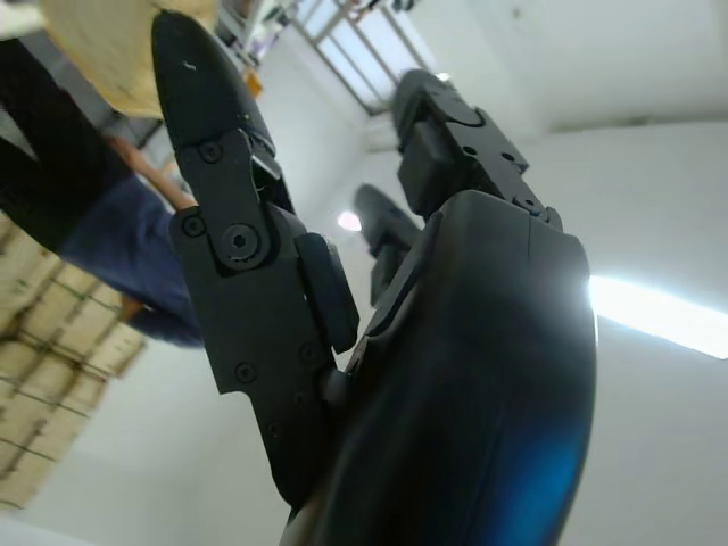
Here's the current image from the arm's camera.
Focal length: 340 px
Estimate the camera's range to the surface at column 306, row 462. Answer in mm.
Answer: 71 millimeters from the camera.
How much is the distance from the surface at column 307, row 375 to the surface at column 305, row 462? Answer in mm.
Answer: My estimate is 17 millimeters.
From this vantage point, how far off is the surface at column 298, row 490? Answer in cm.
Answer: 7.1 centimeters.
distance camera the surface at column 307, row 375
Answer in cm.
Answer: It's roughly 7.3 centimeters from the lens.
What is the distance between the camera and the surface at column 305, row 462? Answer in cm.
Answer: Maybe 7.1 centimeters.
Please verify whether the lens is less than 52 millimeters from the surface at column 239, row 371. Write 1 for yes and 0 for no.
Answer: 0
